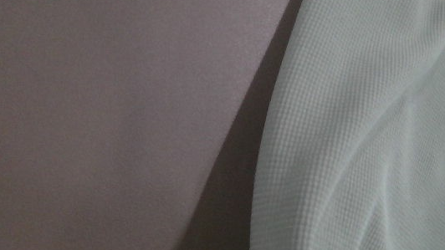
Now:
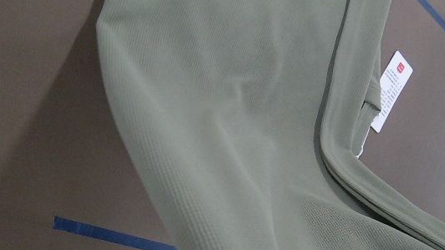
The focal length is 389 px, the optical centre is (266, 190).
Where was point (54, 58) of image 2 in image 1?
[151, 243]
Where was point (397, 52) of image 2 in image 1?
out of view
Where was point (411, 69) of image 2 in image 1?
out of view
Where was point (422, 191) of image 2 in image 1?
out of view
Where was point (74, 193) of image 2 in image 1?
out of view
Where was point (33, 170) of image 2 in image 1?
out of view
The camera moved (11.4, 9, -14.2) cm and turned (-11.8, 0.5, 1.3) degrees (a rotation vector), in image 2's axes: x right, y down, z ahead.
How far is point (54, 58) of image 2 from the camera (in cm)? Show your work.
Match in image 1: (151, 243)
Lens distortion: small
Without the rotation = (151, 243) rotated by (11.8, -0.5, -1.3) degrees = (148, 165)
Shift in y = 165 - 58 = 107 px
Pixels from centre = 165 - 190 = -25 px
Depth = (focal length * move down - pixels from centre * move ahead) / shift = (389 * 9 - (-25) * (-14.2)) / 107 = (3501 - 355) / 107 = 3146 / 107 = 29.4 cm
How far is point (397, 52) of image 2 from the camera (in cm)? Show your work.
Match in image 1: out of view, so can't triangulate
Depth by eye: about 49.4 cm
